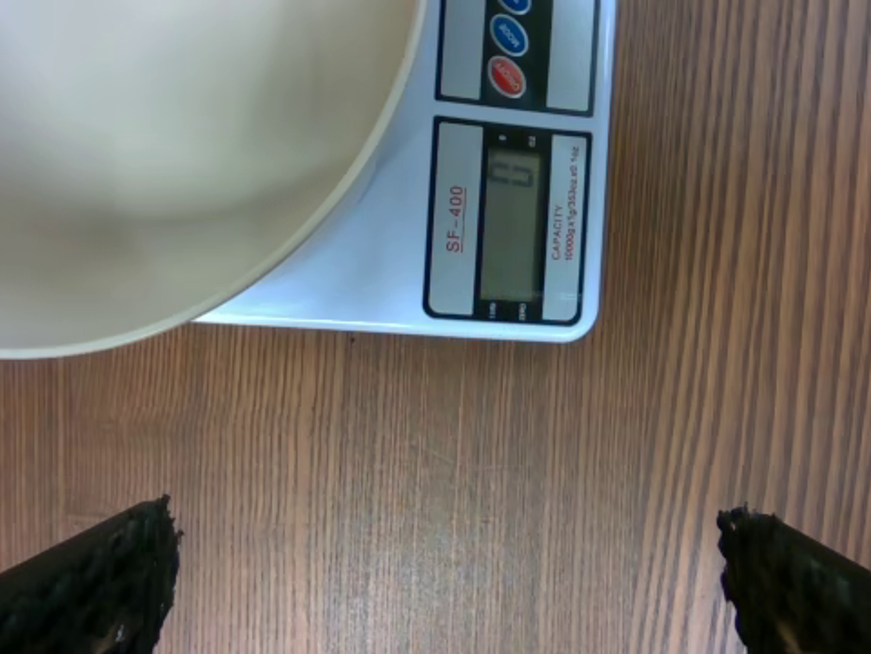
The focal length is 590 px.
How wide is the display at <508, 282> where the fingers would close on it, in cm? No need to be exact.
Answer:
Close to 2 centimetres.
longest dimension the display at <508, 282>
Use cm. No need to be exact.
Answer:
Probably 5 centimetres.
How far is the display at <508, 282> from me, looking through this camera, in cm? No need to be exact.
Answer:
20 centimetres, roughly.
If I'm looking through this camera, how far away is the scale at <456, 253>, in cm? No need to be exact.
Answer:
About 20 centimetres from the camera.
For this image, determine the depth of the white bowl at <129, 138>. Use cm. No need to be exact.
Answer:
It's roughly 18 centimetres from the lens.
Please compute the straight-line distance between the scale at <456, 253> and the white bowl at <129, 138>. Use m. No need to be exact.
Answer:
Around 0.11 metres.
